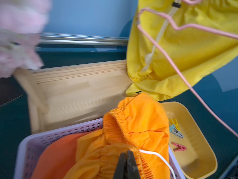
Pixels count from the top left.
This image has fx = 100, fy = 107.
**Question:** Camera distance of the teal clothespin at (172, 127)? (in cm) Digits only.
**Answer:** 37.4

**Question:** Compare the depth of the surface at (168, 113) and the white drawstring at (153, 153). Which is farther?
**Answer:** surface at (168, 113)

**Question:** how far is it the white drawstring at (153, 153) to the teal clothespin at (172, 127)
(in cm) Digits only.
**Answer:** 20.3

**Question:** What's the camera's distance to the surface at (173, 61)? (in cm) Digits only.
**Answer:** 30.7

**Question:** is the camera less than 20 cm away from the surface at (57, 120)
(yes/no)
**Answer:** no

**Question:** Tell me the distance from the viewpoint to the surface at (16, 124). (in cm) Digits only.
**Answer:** 29.3

